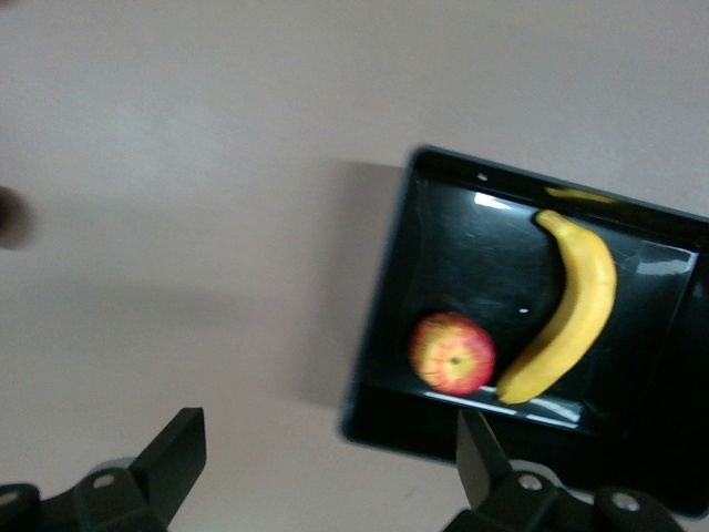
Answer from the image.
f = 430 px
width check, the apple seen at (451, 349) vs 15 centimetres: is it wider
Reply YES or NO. NO
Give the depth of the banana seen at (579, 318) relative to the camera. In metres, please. About 0.392 metres.
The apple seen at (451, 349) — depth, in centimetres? Looks like 36.9 centimetres.
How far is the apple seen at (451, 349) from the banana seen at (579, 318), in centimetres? Around 12.8 centimetres.
